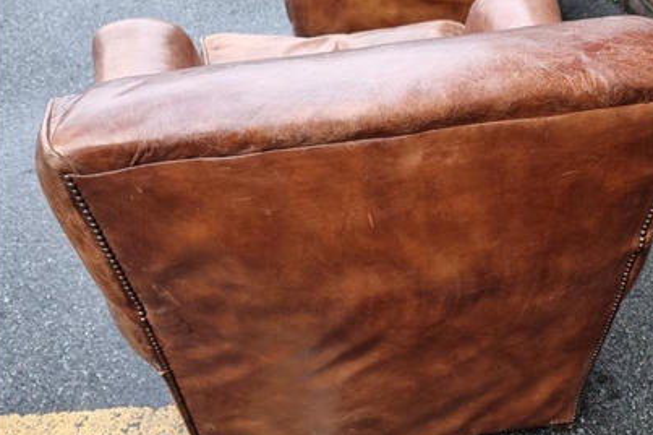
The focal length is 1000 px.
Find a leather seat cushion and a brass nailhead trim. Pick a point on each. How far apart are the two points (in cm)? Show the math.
Leather seat cushion: pixel (315, 44), depth ≈ 190.7 cm
Brass nailhead trim: pixel (642, 241), depth ≈ 122.4 cm
Offset in the image plane ≈ 53.2 cm
Depth offset = 190.7 − 122.4 = 68.3 cm
Straight-line distance = √(offset in the image plane² + depth offset²) = √(53.2² + 68.3²) = 86.6 cm
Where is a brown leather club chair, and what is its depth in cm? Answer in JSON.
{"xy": [376, 218], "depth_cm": 109.8}
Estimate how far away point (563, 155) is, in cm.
108.7
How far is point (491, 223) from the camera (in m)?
1.133
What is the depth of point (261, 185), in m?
1.055
